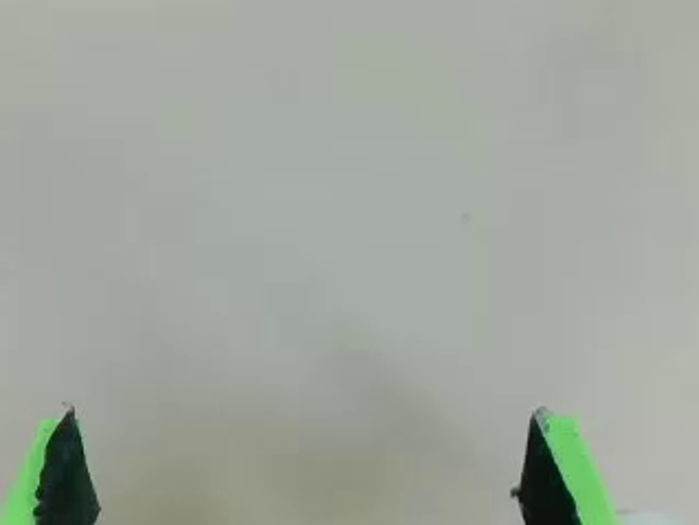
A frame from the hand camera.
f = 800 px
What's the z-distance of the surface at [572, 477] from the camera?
113 mm.
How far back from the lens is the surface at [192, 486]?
241 mm.
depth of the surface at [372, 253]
260 mm.
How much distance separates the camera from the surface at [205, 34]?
255 mm.
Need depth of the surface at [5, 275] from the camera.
235 mm.
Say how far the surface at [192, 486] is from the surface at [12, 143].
124 mm.
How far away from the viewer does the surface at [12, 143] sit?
239 mm.
